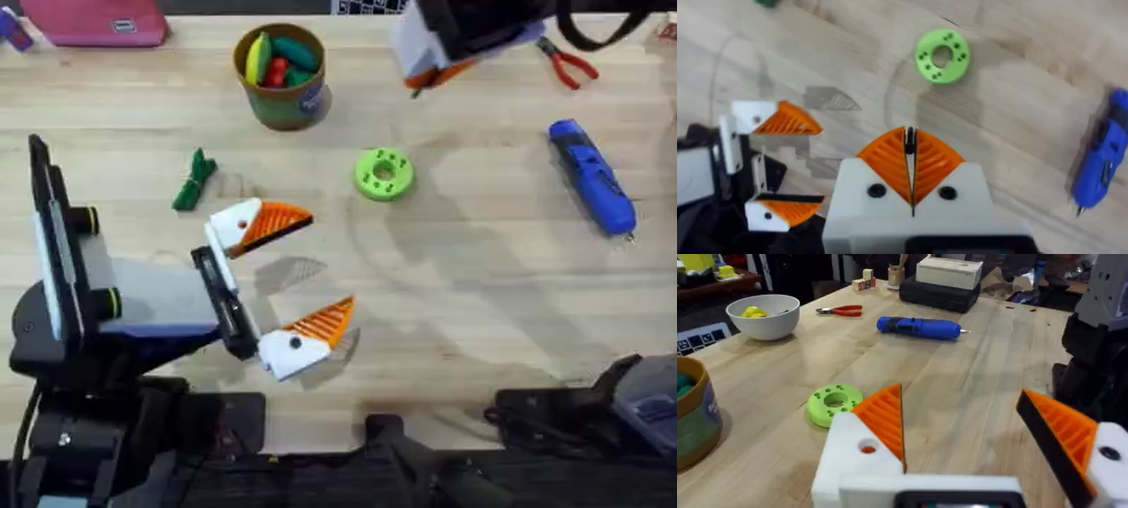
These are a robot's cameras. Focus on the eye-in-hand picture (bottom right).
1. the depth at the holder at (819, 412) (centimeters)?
38.2cm.
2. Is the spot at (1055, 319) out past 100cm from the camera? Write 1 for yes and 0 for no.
0
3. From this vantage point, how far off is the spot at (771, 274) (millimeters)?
2592mm.
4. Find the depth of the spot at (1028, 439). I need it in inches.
15.1in.
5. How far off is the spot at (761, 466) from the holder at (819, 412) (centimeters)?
10.0cm.
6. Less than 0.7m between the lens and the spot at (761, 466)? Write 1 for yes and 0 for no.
1
